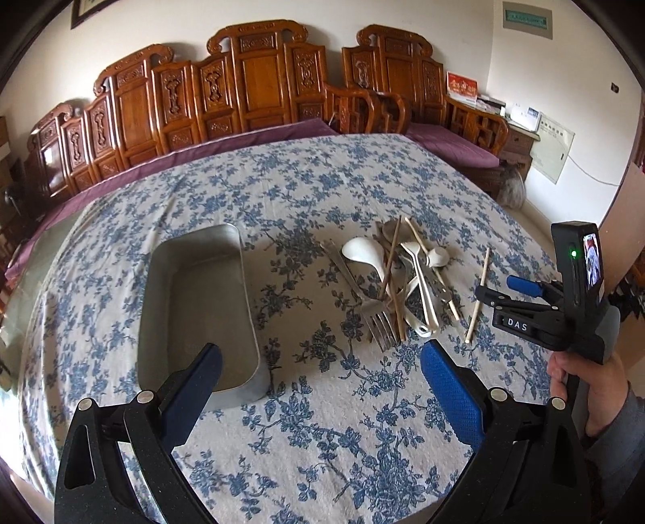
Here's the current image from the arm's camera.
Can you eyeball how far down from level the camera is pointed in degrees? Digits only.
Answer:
47
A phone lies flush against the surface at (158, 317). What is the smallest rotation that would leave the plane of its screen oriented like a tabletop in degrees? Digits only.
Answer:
87
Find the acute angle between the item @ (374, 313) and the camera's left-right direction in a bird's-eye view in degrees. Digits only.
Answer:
67
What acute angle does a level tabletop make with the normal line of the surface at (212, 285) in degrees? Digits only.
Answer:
88
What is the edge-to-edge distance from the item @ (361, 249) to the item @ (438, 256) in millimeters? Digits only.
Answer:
58
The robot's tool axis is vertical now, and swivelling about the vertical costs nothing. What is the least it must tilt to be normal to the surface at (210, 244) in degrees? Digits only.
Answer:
85
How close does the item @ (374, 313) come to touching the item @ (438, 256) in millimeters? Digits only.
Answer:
88
